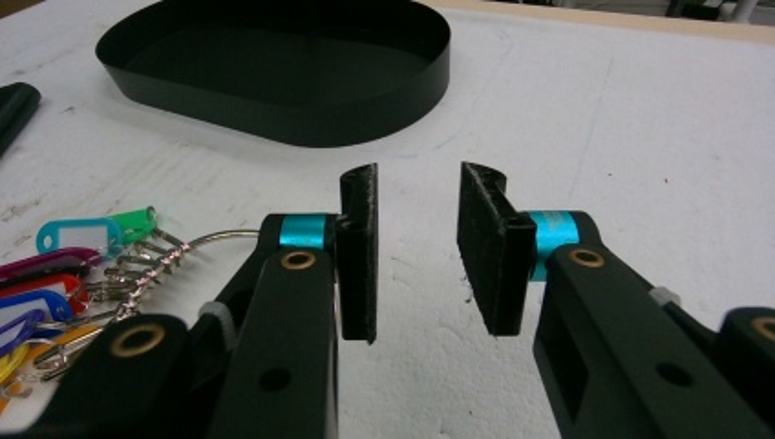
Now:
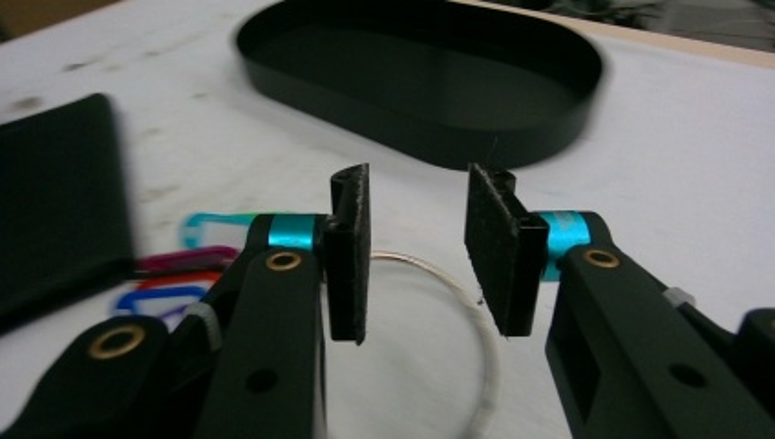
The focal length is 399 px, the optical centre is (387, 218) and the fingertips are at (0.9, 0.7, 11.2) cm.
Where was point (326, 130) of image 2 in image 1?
[196, 127]
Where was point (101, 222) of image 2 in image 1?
out of view
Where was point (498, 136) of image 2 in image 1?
[363, 112]
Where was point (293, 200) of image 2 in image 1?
[161, 197]
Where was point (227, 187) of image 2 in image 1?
[95, 194]
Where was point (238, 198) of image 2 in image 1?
[106, 202]
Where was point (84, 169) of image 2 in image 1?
out of view
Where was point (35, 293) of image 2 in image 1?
out of view
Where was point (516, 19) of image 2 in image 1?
[379, 1]
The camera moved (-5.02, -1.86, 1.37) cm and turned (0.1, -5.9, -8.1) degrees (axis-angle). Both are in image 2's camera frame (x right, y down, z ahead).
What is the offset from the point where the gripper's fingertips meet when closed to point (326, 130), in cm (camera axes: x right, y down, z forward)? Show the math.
Same point in image 1: (196, 127)
Lens distortion: small
With the camera's turn undone = (196, 127) rotated by (-0.1, 5.9, 8.1) degrees = (258, 109)
Disparity in x = 258 − 326 = -68 px
Pixels from centre = 258 − 387 = -129 px
Depth = (focal length × move right − pixels from centre × move ahead) ÷ disparity = (399 × (-5.02) − (-129) × 1.37) ÷ (-68) = (-2002.98 − (-176.73)) ÷ (-68) = -1826.25 ÷ (-68) = 26.9 cm
Right of the camera = (x − centre x) × depth ÷ focal length = (326 − 387) × 26.9 ÷ 399 = -4.1 cm
Down from the camera = (y − centre y) × depth ÷ focal length = (130 − 218) × 26.9 ÷ 399 = -5.9 cm
Offset = (right, down, depth) − fingertips = (-4.1, -5.9, 26.9) − (0.9, 0.7, 11.2) = (-5.0, -6.6, 15.7) cm
Would the fingertips close on that exact spot? no
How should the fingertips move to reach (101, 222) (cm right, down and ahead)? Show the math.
Same point in image 1: out of view, so can't triangulate
Estimated depth ≈ 20.8 cm
Right of the camera ≈ -15.1 cm
Down from the camera ≈ 0.2 cm
Offset = (right, down, depth) − fingertips = (-15.1, 0.2, 20.8) − (0.9, 0.7, 11.2) = (-16.0, -0.5, 9.6) cm
Would the fingertips close on that exact spot? no
